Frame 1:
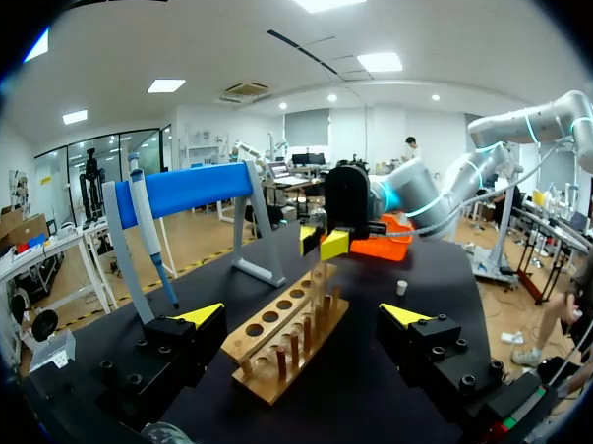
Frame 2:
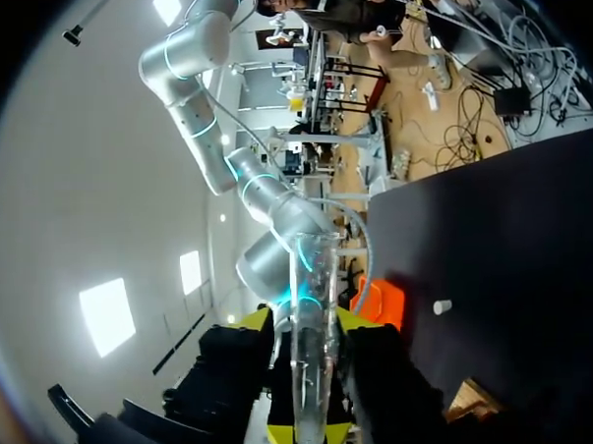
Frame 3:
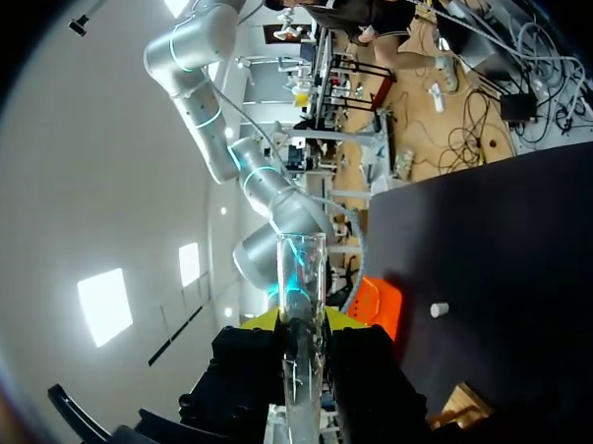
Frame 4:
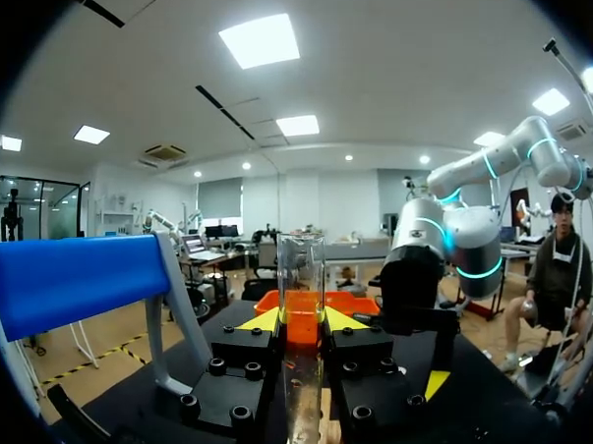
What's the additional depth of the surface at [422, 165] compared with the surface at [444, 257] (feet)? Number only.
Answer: 13.9
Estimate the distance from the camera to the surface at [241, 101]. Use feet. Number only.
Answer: 7.4
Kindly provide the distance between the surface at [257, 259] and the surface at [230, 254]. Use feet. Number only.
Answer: 6.5
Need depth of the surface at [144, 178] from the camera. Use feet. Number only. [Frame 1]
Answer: 0.7
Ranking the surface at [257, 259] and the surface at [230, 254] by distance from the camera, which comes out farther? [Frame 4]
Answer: surface at [257, 259]
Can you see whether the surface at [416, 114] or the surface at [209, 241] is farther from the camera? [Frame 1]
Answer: surface at [416, 114]
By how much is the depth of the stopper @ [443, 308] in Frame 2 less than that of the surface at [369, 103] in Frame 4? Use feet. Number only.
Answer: 6.8
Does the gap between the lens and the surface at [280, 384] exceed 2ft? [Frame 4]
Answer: No.
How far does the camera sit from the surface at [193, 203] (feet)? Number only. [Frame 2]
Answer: 10.5
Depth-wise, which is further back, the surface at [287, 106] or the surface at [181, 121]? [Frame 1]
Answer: surface at [287, 106]
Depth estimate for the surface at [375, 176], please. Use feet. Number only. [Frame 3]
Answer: 6.9
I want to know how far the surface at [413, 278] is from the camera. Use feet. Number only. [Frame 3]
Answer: 1.2
